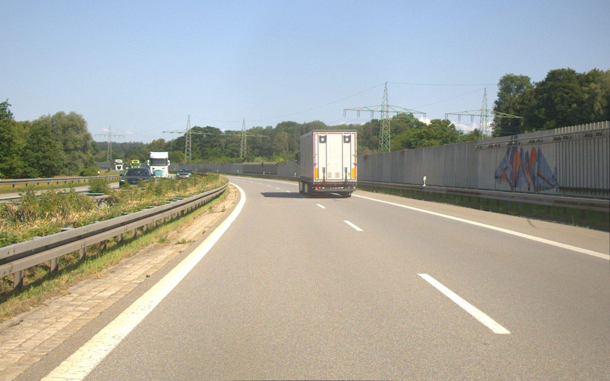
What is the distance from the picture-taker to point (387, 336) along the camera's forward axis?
10.0m

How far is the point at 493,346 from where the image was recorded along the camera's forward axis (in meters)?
9.47

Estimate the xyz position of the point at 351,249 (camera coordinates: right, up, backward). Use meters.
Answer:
(0.93, -1.20, -21.01)

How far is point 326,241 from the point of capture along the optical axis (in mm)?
23263

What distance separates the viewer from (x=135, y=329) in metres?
10.5

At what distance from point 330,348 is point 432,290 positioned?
480 centimetres

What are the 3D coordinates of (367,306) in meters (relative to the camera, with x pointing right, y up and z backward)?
(0.72, -1.33, -12.21)

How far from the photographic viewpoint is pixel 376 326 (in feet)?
34.8

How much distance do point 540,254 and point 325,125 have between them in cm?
4291

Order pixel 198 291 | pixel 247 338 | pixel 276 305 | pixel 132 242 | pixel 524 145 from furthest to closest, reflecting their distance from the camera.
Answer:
pixel 524 145
pixel 132 242
pixel 198 291
pixel 276 305
pixel 247 338

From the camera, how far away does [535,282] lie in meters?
14.8

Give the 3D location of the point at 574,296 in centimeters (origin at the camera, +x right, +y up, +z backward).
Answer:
(329, -132, -1317)

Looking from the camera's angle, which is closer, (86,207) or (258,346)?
(258,346)

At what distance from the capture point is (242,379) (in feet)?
26.2

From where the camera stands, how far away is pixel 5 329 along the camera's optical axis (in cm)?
1031

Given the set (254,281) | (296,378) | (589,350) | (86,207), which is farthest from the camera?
(86,207)

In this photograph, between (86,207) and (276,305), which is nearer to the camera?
(276,305)

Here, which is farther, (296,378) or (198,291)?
(198,291)

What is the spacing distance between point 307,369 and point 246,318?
3.01m

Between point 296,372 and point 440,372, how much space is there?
109 centimetres

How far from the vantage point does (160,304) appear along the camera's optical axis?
40.7ft

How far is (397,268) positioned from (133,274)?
409 cm

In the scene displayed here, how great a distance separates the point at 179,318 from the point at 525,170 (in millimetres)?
39033
